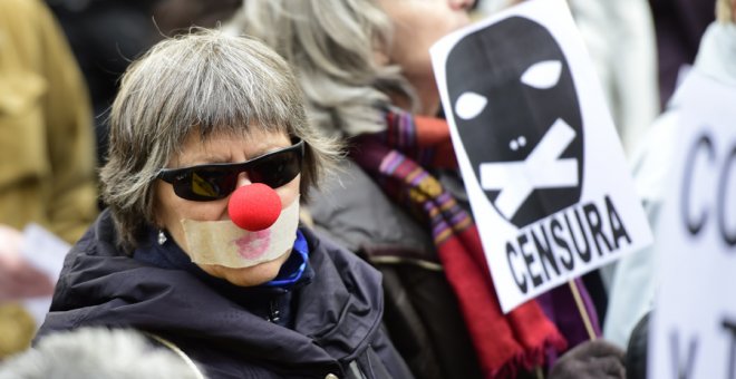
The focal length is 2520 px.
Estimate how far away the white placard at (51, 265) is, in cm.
579.3
